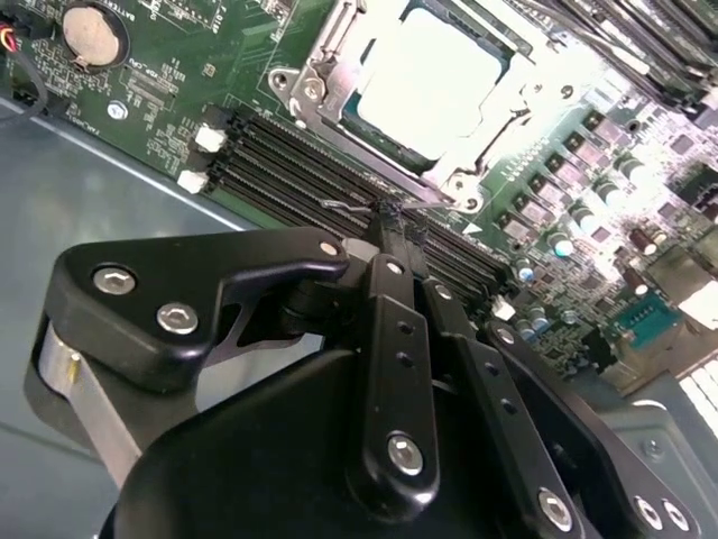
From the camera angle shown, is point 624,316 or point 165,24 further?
point 624,316

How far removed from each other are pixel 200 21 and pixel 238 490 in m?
0.16

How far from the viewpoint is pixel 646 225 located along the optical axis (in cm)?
19.5

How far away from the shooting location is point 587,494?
84 millimetres

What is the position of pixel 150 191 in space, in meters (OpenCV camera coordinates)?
(-0.087, -0.032, 0.188)

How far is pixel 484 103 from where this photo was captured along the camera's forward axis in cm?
16.5

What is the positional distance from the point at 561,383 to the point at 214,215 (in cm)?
15.3

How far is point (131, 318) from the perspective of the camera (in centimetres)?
6.8

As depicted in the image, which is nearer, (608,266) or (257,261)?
(257,261)

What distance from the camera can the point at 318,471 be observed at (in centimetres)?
6.2

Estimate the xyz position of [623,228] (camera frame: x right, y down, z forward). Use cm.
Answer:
(11.9, -1.7, 19.7)

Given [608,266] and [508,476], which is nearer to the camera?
[508,476]

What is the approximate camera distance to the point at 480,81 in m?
0.16

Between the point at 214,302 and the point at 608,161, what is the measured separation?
17.0 cm

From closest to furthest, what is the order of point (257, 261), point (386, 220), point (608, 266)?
1. point (257, 261)
2. point (386, 220)
3. point (608, 266)

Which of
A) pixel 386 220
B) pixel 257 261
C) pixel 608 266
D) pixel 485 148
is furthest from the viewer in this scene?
pixel 608 266

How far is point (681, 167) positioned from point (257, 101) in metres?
0.17

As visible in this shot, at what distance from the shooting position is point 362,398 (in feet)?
0.23

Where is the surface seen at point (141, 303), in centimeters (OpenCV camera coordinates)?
(-3.4, 0.6, 7.1)

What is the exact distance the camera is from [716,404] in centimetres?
17.9

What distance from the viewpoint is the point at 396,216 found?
0.16m

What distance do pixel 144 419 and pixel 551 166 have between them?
0.569 ft

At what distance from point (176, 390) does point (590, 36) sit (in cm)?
17.3
